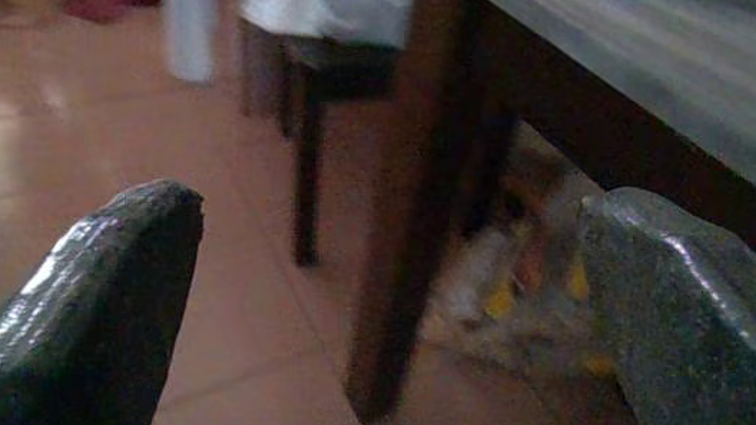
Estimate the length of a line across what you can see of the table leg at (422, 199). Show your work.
Real size ≈ 7.8 cm
Opposite edges: (377, 188), (451, 206)
Size in the image = √((451 − 377)² + (206 − 188)²) = 76 px
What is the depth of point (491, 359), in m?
0.939
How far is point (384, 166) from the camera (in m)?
0.563
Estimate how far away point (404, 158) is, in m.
0.524
